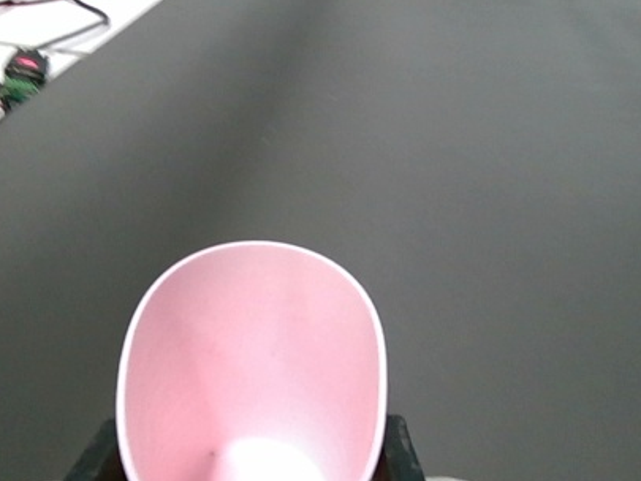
> 0.3 m — is the surface at (242, 114) closer than that to the camera?
no
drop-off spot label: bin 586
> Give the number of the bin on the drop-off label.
586
> What's the distance to the cup at (254, 410) from the camera position? (in m) Leave out the unit.
0.19
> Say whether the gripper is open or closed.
open, around something
> Estimate how far from the lens the surface at (399, 231) is. (in m) Leave out the unit.
0.40
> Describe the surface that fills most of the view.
plain, smooth dark grey surface
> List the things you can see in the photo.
pink cup, gripper fingers, grey surface, cable, small electronic part
